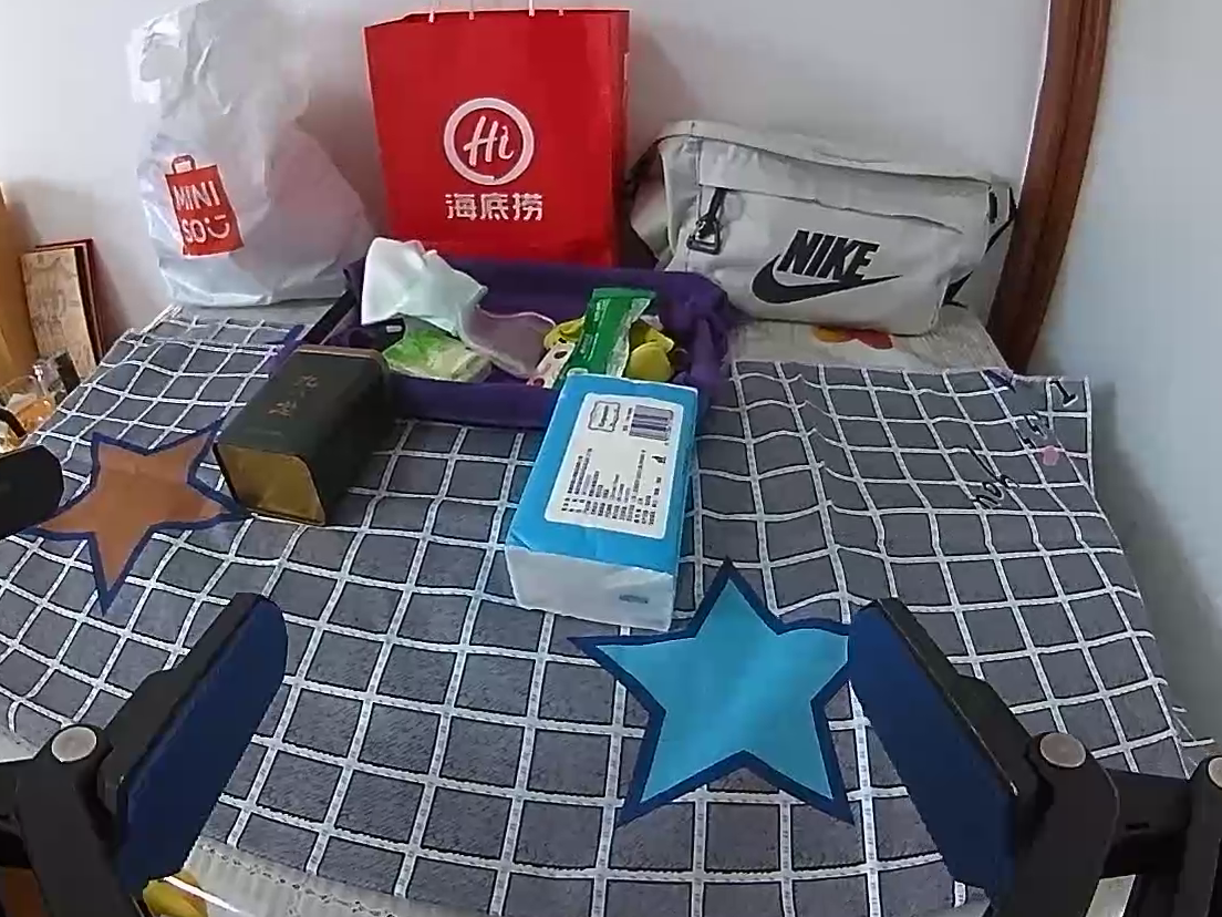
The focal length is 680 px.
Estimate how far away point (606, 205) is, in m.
0.62
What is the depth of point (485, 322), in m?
0.59
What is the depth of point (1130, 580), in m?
0.35
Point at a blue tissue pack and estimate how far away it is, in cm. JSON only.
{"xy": [594, 541], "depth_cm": 34.5}
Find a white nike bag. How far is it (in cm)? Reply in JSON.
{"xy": [809, 230], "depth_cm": 57.9}
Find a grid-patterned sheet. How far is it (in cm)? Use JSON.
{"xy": [441, 750], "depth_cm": 30.5}
